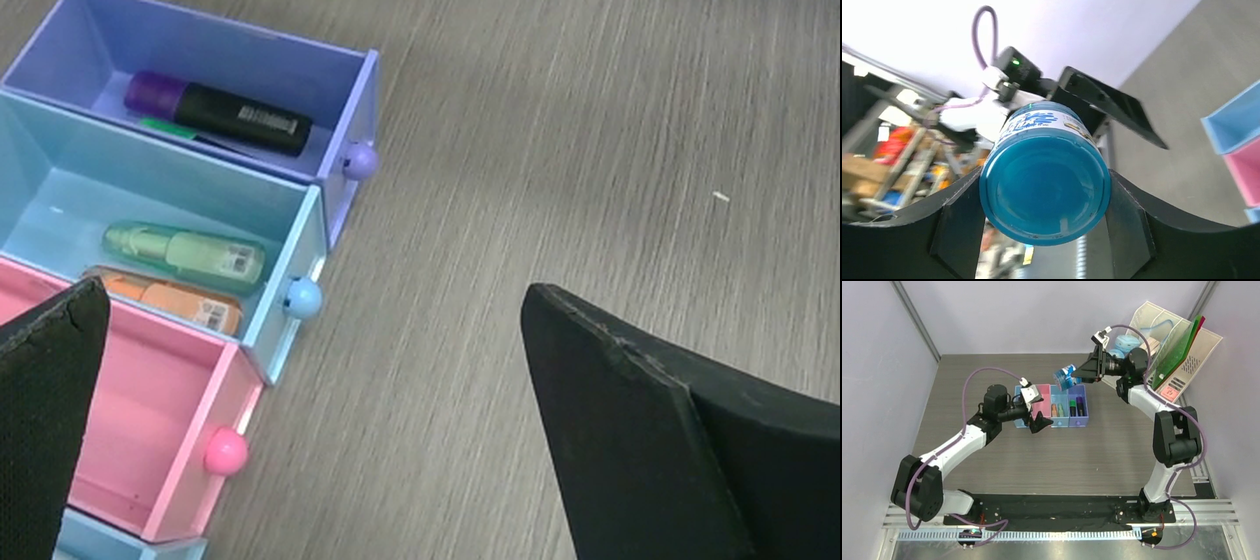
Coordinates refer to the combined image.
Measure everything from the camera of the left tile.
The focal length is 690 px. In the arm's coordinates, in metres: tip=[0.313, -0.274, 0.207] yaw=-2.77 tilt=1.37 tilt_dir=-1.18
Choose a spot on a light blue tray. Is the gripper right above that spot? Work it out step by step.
Light blue tray: at (3, 165)
Going straight down, the gripper lands at: (360, 446)
Error right in the image ≈ -0.176 m
Error up in the image ≈ 0.131 m
Image right, in the arm's axes = (cos(yaw), sin(yaw)) = (cos(-2.77), sin(-2.77)) = (-0.932, -0.363)
Image up, in the arm's axes = (-sin(yaw), cos(yaw)) = (0.363, -0.932)
Move = error right × image right + error up × image up = -0.176 × (-0.932, -0.363) + 0.131 × (0.363, -0.932) = (0.212, -0.058) m
New position = tip + move = (0.313, -0.274) + (0.212, -0.058) = (0.525, -0.332) m
Length of the move = √(0.212² + (-0.058)²) = 0.220 m
Lined up (within 0.02 m)? 0.220 ≥ 0.02, so no
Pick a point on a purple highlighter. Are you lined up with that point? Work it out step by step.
Purple highlighter: at (214, 111)
Going straight down, the gripper lands at: (360, 446)
Error right in the image ≈ -0.076 m
Error up in the image ≈ 0.174 m
Image right, in the arm's axes = (cos(yaw), sin(yaw)) = (cos(-2.77), sin(-2.77)) = (-0.932, -0.363)
Image up, in the arm's axes = (-sin(yaw), cos(yaw)) = (0.363, -0.932)
Move = error right × image right + error up × image up = -0.076 × (-0.932, -0.363) + 0.174 × (0.363, -0.932) = (0.134, -0.135) m
New position = tip + move = (0.313, -0.274) + (0.134, -0.135) = (0.447, -0.409) m
Length of the move = √(0.134² + (-0.135)²) = 0.190 m
Lined up (within 0.02 m)? 0.190 ≥ 0.02, so no
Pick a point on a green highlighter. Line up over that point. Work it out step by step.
Green highlighter: at (183, 251)
Going straight down, the gripper lands at: (360, 446)
Error right in the image ≈ -0.085 m
Error up in the image ≈ 0.090 m
Image right, in the arm's axes = (cos(yaw), sin(yaw)) = (cos(-2.77), sin(-2.77)) = (-0.932, -0.363)
Image up, in the arm's axes = (-sin(yaw), cos(yaw)) = (0.363, -0.932)
Move = error right × image right + error up × image up = -0.085 × (-0.932, -0.363) + 0.090 × (0.363, -0.932) = (0.112, -0.053) m
New position = tip + move = (0.313, -0.274) + (0.112, -0.053) = (0.425, -0.327) m
Length of the move = √(0.112² + (-0.053)²) = 0.124 m
Already lined up (within 0.02 m)? 0.124 ≥ 0.02, so no
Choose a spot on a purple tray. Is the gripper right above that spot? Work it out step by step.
Purple tray: at (91, 25)
Going straight down, the gripper lands at: (360, 446)
Error right in the image ≈ -0.140 m
Error up in the image ≈ 0.213 m
Image right, in the arm's axes = (cos(yaw), sin(yaw)) = (cos(-2.77), sin(-2.77)) = (-0.932, -0.363)
Image up, in the arm's axes = (-sin(yaw), cos(yaw)) = (0.363, -0.932)
Move = error right × image right + error up × image up = -0.140 × (-0.932, -0.363) + 0.213 × (0.363, -0.932) = (0.208, -0.148) m
New position = tip + move = (0.313, -0.274) + (0.208, -0.148) = (0.521, -0.422) m
Length of the move = √(0.208² + (-0.148)²) = 0.255 m
Lined up (within 0.02 m)? 0.255 ≥ 0.02, so no
